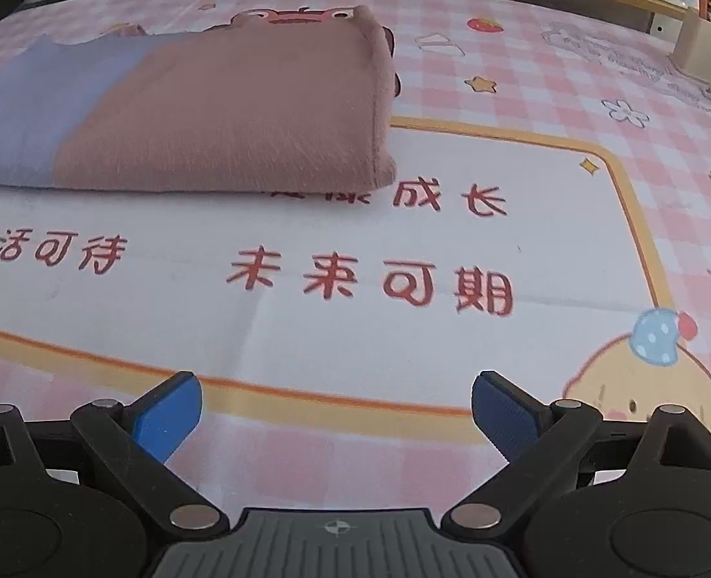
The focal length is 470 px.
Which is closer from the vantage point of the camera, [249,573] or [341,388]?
[249,573]

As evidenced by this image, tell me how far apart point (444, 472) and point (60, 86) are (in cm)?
38.0

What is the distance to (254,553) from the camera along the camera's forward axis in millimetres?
51

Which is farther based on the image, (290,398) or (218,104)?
(218,104)

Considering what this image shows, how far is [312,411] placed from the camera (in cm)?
18.4

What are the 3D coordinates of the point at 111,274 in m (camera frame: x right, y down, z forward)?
(-0.125, -0.006, 0.223)

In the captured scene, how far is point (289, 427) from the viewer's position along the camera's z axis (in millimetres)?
180

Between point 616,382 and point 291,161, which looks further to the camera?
point 291,161

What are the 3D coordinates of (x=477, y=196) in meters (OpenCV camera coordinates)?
(0.069, -0.052, 0.261)

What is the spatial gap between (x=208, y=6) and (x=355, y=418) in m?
0.49

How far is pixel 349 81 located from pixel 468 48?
180 millimetres

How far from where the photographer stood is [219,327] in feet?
0.68

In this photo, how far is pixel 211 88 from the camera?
27.9cm

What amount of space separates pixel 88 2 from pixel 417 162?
589mm

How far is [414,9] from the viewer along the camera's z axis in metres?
0.44

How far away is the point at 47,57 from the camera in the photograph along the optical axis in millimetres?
352

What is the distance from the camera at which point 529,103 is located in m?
0.33
